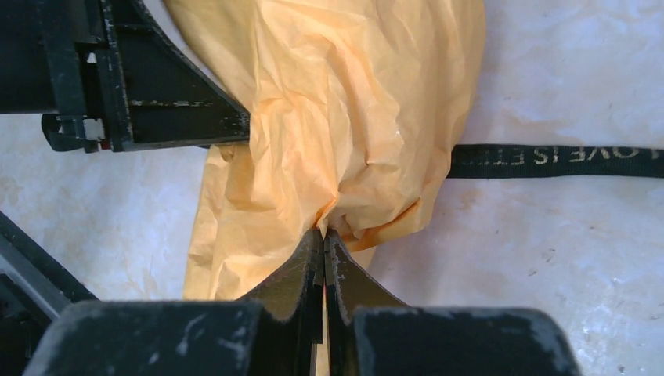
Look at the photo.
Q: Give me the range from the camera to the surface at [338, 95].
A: About 13.0 centimeters
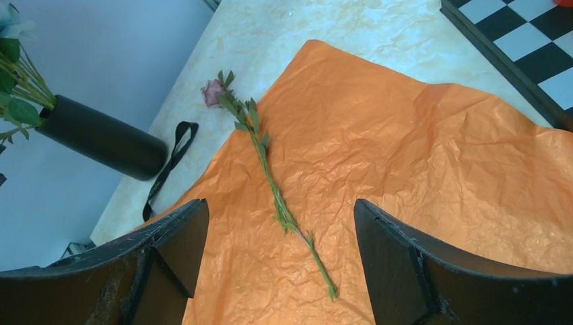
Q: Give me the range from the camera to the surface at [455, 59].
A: About 37.6 centimeters
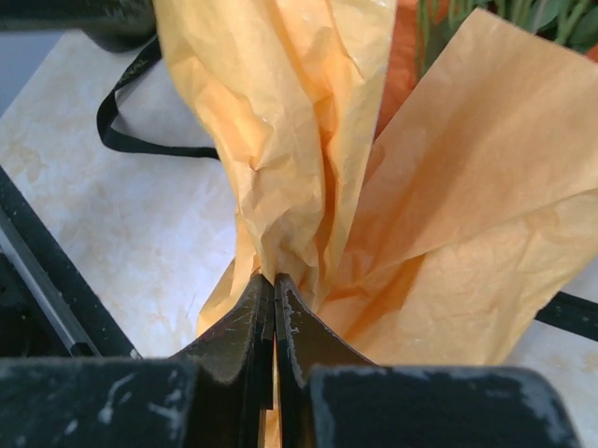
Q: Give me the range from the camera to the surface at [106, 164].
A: About 38.6 centimeters
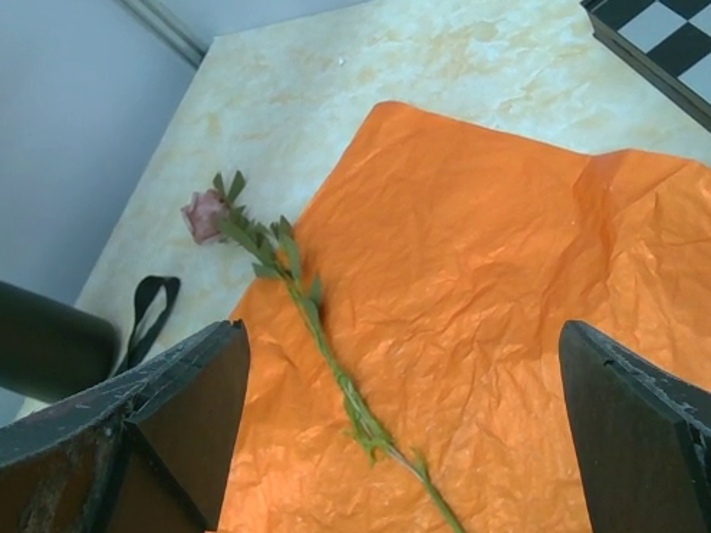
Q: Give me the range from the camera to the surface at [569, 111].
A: About 48.2 centimeters
